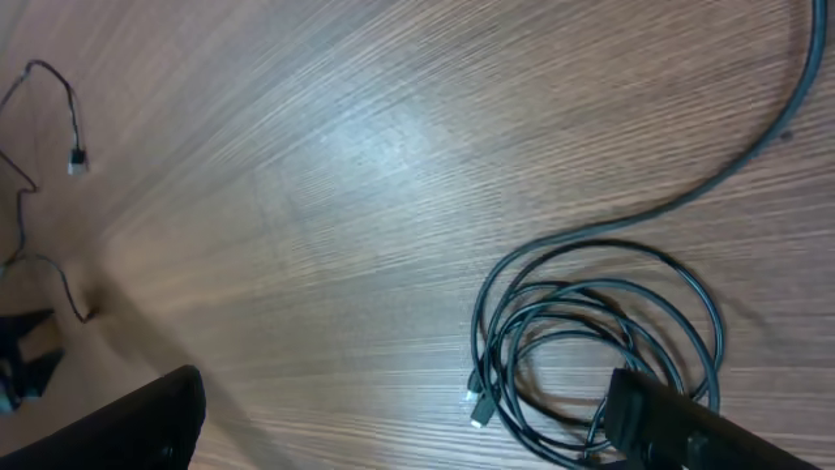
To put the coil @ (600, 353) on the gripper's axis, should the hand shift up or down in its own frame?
down
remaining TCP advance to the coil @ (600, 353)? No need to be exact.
12 centimeters
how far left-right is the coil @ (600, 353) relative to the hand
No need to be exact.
10 centimeters to the right
